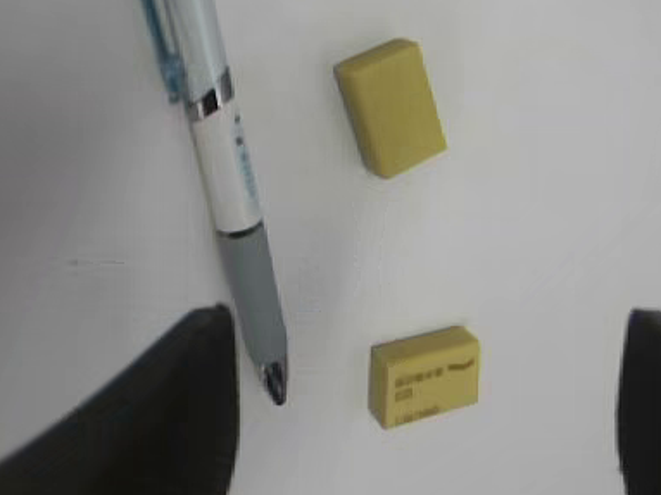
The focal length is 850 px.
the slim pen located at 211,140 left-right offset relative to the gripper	Left: 5.0 centimetres.
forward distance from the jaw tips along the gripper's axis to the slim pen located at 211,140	9.0 centimetres.
